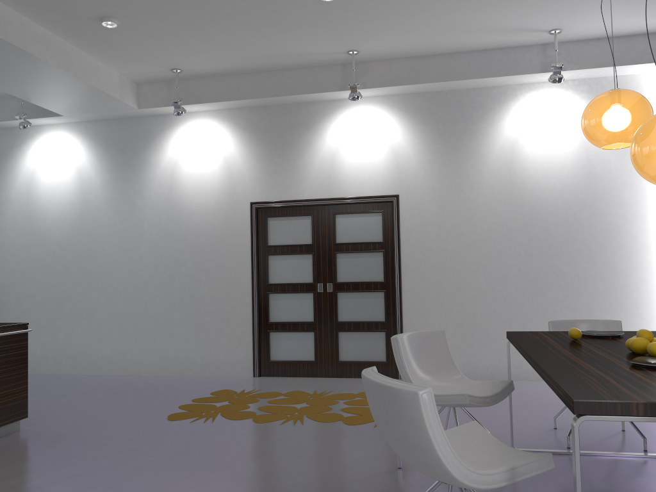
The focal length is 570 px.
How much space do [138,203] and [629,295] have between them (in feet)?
18.7

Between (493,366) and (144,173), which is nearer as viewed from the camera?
(493,366)

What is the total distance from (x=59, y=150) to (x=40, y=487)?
16.8 feet

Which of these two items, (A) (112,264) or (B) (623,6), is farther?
(A) (112,264)

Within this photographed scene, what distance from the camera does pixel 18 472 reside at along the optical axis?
3.55m

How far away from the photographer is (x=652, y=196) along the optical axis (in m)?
5.86

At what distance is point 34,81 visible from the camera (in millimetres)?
5743

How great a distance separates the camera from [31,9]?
190 inches

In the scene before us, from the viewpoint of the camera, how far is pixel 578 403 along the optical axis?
178cm

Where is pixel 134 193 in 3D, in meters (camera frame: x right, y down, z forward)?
(-2.41, -0.66, 7.07)

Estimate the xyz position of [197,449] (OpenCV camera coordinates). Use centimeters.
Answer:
(-90, 141, 394)

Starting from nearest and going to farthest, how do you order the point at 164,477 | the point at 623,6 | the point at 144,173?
the point at 164,477
the point at 623,6
the point at 144,173

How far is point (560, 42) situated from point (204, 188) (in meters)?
4.25

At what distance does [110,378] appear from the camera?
6.81 m

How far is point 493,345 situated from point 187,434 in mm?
3396

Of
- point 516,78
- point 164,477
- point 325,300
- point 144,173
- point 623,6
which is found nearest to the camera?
point 164,477

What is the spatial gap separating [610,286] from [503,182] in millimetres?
1541

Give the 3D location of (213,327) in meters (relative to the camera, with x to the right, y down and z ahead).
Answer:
(-1.37, 0.98, 6.78)

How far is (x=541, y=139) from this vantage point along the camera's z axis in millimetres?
6107

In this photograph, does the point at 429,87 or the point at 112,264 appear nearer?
the point at 429,87

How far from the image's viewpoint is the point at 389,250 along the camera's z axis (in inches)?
253

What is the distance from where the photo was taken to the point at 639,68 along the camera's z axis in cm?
579

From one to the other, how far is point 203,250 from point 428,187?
9.09 feet
